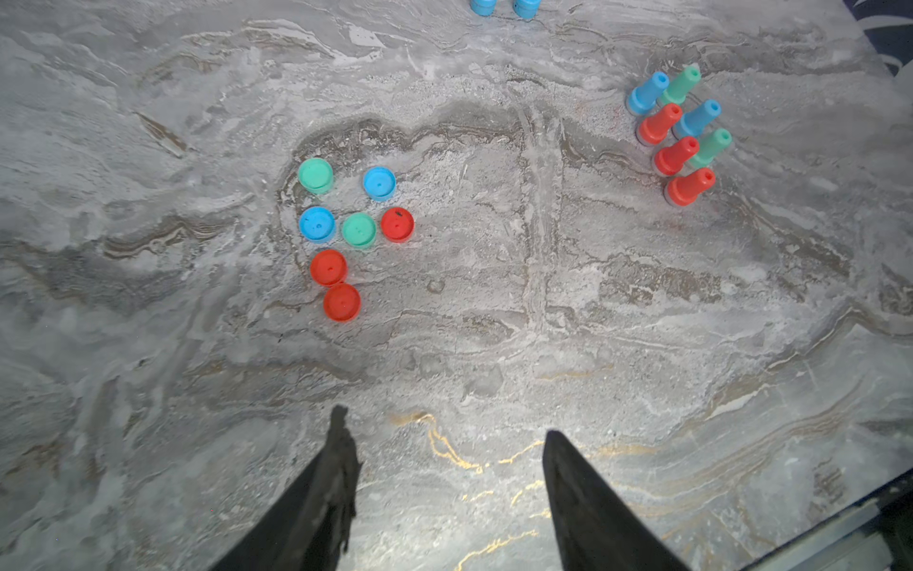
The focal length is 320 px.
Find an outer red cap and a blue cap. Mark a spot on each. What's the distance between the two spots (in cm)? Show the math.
Outer red cap: at (340, 298), depth ≈ 23.5 cm
Blue cap: at (318, 222), depth ≈ 24.9 cm
Offset across the image ≈ 5.8 cm
Depth offset = 24.9 - 23.5 = 1.4 cm
Straight-line distance = √(offset across the image² + depth offset²) = √(5.8² + 1.4²) = 6.0 cm
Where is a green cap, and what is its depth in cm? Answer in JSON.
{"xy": [673, 96], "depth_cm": 31.6}
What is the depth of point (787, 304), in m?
0.294
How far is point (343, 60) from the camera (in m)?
0.293
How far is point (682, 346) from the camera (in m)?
0.270
